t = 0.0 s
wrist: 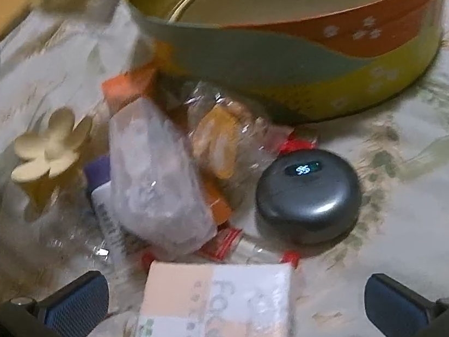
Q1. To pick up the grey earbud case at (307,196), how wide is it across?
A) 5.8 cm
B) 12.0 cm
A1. A) 5.8 cm

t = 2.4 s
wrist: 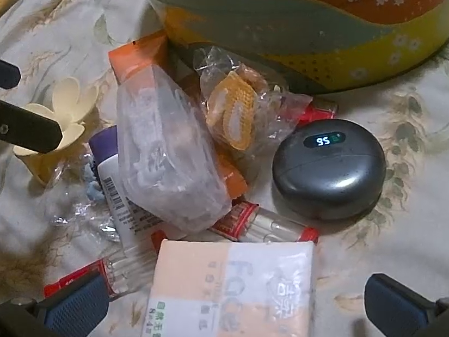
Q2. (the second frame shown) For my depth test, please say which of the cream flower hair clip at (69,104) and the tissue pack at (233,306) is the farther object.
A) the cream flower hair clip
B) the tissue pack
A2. A) the cream flower hair clip

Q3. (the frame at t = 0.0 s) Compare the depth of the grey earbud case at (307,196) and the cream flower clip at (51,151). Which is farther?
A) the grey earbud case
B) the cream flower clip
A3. B) the cream flower clip

